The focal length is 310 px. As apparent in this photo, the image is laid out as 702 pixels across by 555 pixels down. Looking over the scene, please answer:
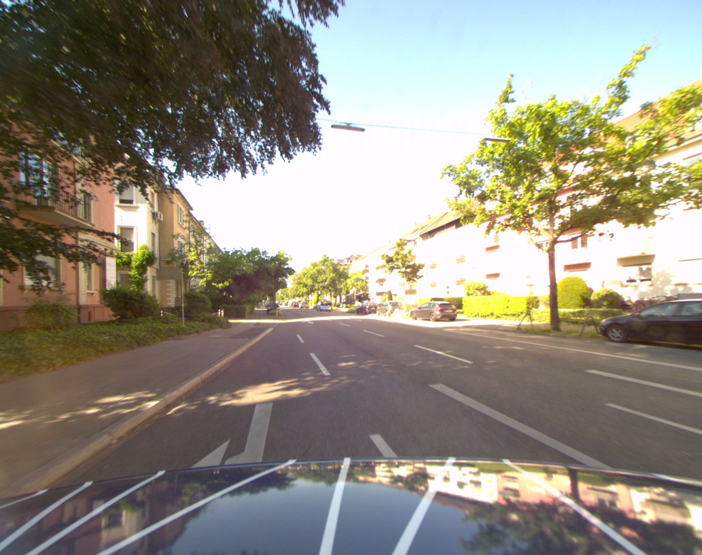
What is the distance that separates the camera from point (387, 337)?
1290 cm

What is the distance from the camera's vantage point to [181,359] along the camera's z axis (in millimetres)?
8600

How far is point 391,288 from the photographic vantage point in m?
50.2

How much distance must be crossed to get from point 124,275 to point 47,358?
20.9 metres

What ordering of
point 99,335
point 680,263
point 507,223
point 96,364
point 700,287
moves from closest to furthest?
point 96,364, point 99,335, point 507,223, point 700,287, point 680,263

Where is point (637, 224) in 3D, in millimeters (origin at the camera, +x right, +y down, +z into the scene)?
(12335, -2225, 13693)

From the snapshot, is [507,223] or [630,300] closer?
[507,223]

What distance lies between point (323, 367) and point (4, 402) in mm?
5716

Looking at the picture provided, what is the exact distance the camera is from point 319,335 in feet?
49.1

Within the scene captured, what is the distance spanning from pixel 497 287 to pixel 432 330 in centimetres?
1766

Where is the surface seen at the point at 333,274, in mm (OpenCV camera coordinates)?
(-3215, -338, 56760)

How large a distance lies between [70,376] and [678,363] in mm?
14319

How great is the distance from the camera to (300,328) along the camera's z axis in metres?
19.0

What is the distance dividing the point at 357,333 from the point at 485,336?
18.8 ft

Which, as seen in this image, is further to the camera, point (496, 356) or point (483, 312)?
point (483, 312)

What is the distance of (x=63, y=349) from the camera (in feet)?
25.5

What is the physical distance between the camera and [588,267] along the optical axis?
24022mm

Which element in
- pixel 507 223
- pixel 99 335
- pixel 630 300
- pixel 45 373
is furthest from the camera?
pixel 630 300

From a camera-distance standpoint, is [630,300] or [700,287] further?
[630,300]

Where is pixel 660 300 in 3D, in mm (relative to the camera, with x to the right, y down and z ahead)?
(19302, 1499, 19474)

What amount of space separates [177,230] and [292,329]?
18.4 metres

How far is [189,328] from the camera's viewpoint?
13954mm

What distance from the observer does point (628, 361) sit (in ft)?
25.3
